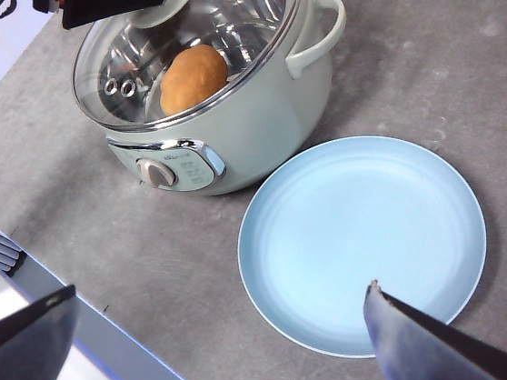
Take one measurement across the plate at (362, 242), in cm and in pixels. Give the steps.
Physical size ≈ 20.0 cm
Edge pixels: (248, 295), (473, 193)
Size in the image = sqrt((473 - 248)^2 + (295 - 193)^2) = 247 px
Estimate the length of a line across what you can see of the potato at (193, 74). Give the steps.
Physical size ≈ 7.2 cm
Edge pixels: (160, 92), (223, 60)
Size in the image = sqrt((223 - 160)^2 + (92 - 60)^2) = 71 px
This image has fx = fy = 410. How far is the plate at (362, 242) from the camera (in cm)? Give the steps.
Depth = focal length * physical size / size in the image = 410 * 20.0 / 247 = 33.2 cm
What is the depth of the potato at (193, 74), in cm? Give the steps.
Depth = focal length * physical size / size in the image = 410 * 7.2 / 71 = 41.6 cm
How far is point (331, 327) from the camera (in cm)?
33.9
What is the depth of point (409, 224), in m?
0.352
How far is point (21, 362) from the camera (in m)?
0.098
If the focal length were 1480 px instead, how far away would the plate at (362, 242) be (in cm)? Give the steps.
Depth = focal length * physical size / size in the image = 1480 * 20.0 / 247 = 119.8 cm
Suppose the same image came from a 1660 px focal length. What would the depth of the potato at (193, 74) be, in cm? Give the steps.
Depth = focal length * physical size / size in the image = 1660 * 7.2 / 71 = 168.3 cm
